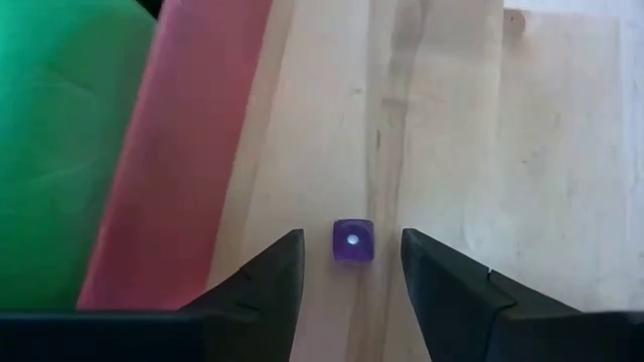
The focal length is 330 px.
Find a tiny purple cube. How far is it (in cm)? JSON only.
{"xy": [352, 229], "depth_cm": 10.4}
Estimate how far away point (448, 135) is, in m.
0.121
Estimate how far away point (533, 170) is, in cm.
11.6
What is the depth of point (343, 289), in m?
0.111
